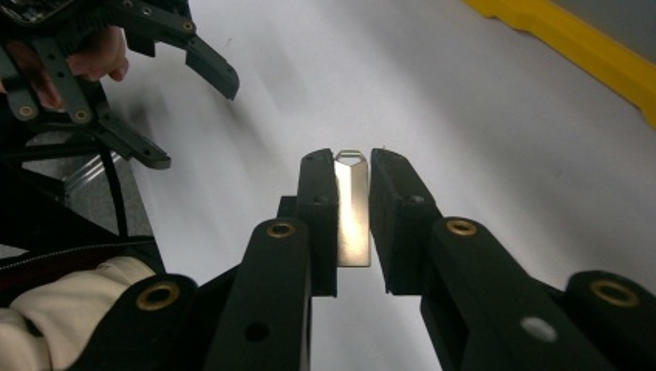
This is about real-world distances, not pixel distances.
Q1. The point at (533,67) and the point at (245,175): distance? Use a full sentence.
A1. The vector from the point at (533,67) to the point at (245,175) has a length of 20.6 centimetres.

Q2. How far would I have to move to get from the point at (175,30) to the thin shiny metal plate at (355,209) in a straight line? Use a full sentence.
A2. Between the point at (175,30) and the thin shiny metal plate at (355,209), the distance is 17.6 centimetres.

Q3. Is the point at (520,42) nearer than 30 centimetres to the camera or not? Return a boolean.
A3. True

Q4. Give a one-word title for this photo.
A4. Gripper

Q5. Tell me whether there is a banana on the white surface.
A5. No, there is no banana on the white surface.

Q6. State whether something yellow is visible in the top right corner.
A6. Yes, a yellow edge.

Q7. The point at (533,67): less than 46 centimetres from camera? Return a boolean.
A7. True

